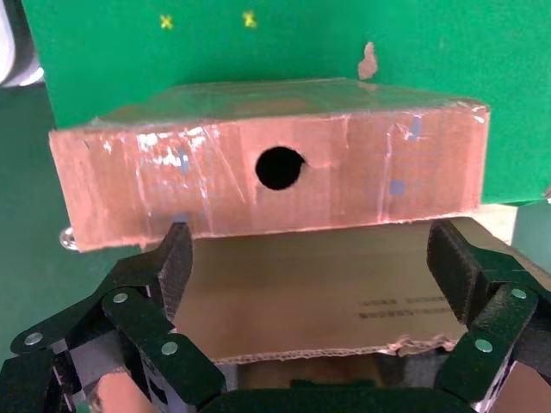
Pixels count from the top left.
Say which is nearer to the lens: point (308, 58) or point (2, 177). It's point (308, 58).
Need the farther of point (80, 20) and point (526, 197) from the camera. Point (526, 197) sits farther back.
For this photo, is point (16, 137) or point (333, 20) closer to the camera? That would be point (333, 20).
